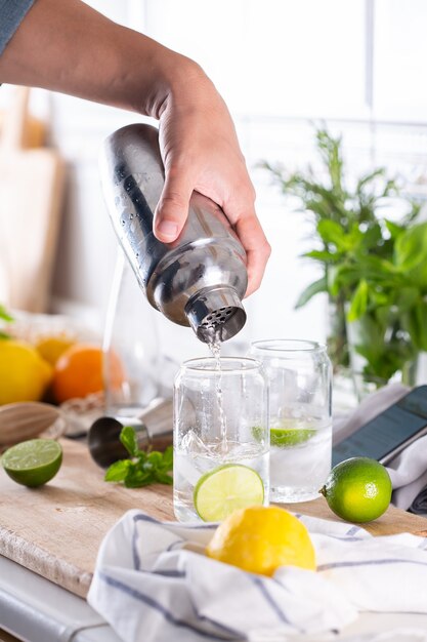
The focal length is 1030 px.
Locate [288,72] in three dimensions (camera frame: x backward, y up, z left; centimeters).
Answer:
(-254, 61, -18)

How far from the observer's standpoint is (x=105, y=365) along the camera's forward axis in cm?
153

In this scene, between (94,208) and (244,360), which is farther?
(94,208)

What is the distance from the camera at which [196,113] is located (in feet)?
3.82

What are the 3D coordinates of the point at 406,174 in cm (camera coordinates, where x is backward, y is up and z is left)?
(-224, 32, -42)

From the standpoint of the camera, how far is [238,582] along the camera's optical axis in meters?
0.78

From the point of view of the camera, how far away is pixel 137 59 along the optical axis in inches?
47.9

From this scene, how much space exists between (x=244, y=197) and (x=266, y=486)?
32 centimetres

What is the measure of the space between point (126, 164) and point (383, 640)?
594 millimetres

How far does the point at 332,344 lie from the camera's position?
5.82 ft

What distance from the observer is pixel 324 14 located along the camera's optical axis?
236 centimetres

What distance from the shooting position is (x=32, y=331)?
1.90 m

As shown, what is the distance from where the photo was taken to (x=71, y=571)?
3.12 ft

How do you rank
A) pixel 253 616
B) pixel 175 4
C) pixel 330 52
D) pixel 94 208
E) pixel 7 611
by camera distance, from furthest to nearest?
pixel 94 208, pixel 175 4, pixel 330 52, pixel 7 611, pixel 253 616

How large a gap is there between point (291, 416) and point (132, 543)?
14.1 inches

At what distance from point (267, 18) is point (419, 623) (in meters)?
2.00

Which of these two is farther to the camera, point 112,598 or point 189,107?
point 189,107

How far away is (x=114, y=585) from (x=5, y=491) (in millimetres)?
422

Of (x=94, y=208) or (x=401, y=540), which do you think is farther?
(x=94, y=208)

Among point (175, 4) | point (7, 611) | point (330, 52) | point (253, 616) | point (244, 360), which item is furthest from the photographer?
point (175, 4)

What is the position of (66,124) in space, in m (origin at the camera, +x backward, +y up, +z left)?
(-3.89, 0.74, 0.55)

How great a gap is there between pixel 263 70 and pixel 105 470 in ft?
5.26

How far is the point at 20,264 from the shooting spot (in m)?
3.94
